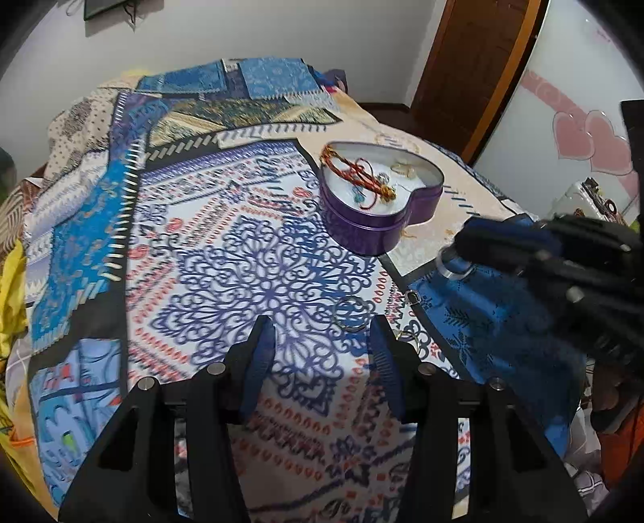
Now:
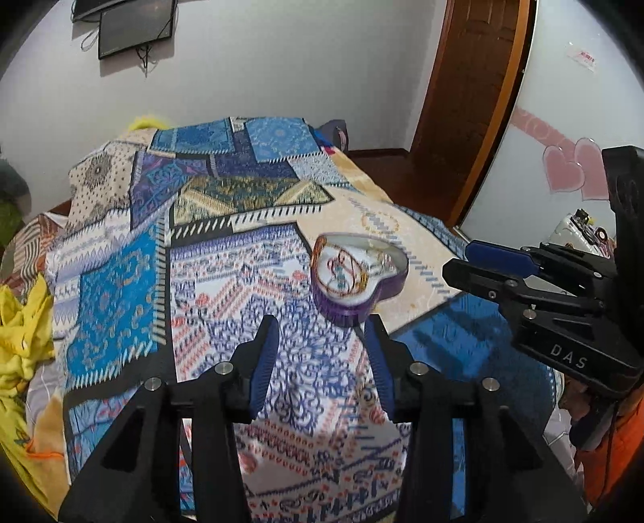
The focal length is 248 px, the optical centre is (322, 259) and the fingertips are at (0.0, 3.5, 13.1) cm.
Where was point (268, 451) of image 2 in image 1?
[261, 446]
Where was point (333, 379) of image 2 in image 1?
[355, 326]
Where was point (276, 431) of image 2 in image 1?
[273, 412]
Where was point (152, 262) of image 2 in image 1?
[119, 188]
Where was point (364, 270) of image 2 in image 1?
[389, 185]
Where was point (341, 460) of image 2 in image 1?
[371, 450]
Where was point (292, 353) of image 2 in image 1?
[294, 289]
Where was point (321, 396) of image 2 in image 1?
[339, 351]
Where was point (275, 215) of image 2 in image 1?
[272, 131]
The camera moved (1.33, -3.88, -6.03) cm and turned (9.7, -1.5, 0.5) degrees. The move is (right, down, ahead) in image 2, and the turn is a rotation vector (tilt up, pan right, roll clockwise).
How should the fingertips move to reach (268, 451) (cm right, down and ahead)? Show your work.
In image 1: (261, 446)
Lens distortion: too large to triangulate
Estimated depth ≈ 12.6 cm
Right of the camera ≈ -3.6 cm
Down from the camera ≈ 12.9 cm
Offset = (right, down, depth) − fingertips = (-3.6, 12.9, 12.6) − (0.0, 3.5, 13.1) = (-3.6, 9.4, -0.5) cm
Between the fingers? no
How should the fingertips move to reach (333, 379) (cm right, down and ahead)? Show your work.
In image 1: (355, 326)
Lens distortion: small
Without the rotation = (355, 326) rotated by (-9.7, 1.5, -0.5) degrees = (365, 374)
Parallax in x = 365 − 333 = 32 px
Pixels from centre = 365 − 322 = 43 px
Depth = (focal length × move right − pixels from centre × move ahead) ÷ parallax = (248 × 1.33 − 43 × (-6.03)) ÷ 32 = (329.84 − (-259.29)) ÷ 32 = 589.13 ÷ 32 = 18.4 cm
Right of the camera ≈ 0.9 cm
Down from the camera ≈ 9.7 cm
Offset = (right, down, depth) − fingertips = (0.9, 9.7, 18.4) − (0.0, 3.5, 13.1) = (0.9, 6.2, 5.3) cm
Between the fingers? no
